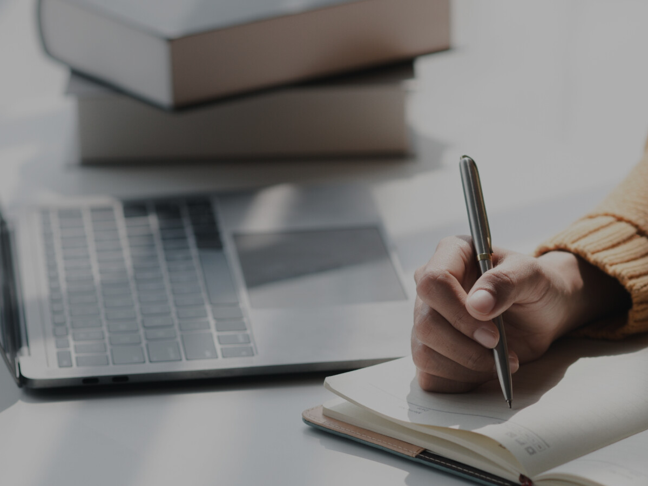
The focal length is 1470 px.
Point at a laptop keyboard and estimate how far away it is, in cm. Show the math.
Location: (141, 285)
Endpoints: (46, 262), (242, 310)
Apparent size = √((242 - 46)² + (310 - 262)²) = 202 px
Physical size ≈ 12.3 cm
Depth = focal length · physical size / apparent size = 1470 · 12.3 / 202 = 89.5 cm
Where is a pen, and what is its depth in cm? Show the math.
Location: (485, 262)
Endpoints: (466, 156), (510, 405)
Apparent size = √((510 - 466)² + (405 - 156)²) = 253 px
Physical size ≈ 12.4 cm
Depth = focal length · physical size / apparent size = 1470 · 12.4 / 253 = 72.0 cm
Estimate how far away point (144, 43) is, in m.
1.072
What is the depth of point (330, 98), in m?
1.166
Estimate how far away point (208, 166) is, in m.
1.178
